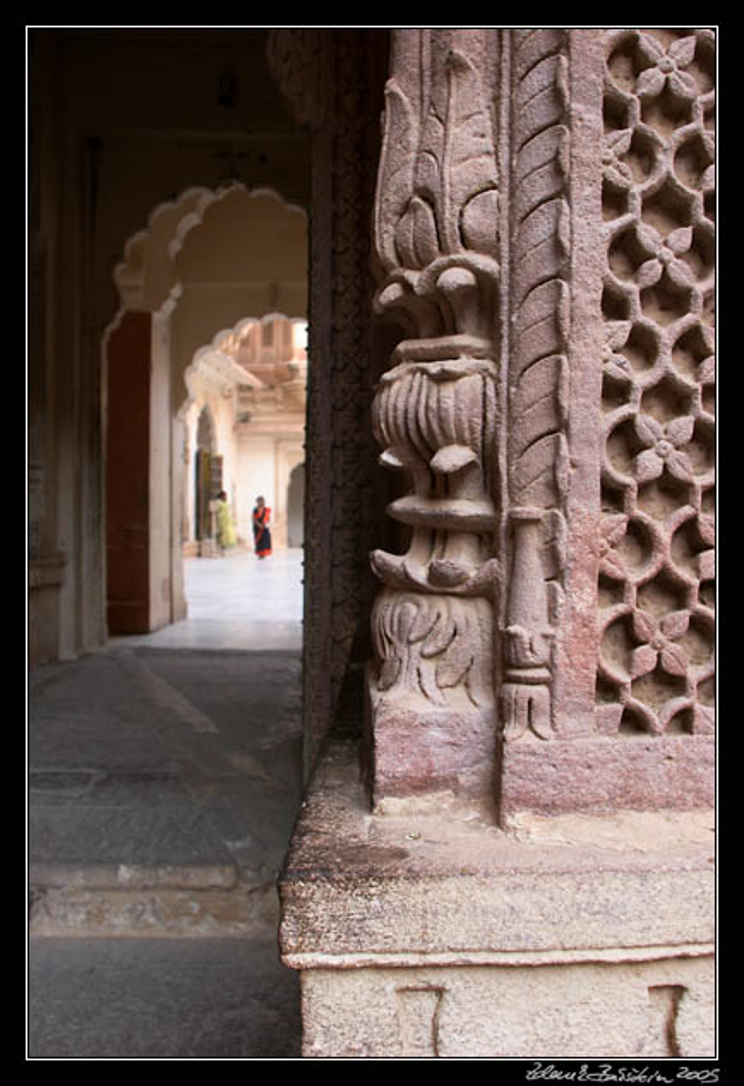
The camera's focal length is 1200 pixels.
A grasp on the carved vase motif at pixel 438,370 requires a jaw opening of about 0.12 m.
The stone lattice screen at pixel 659,384 sits 1.30 m from the camera.
Taking depth into account, the stone lattice screen at pixel 659,384 and the carved vase motif at pixel 438,370 are 0.25 m apart.
The depth at the carved vase motif at pixel 438,370 is 1.27 m.
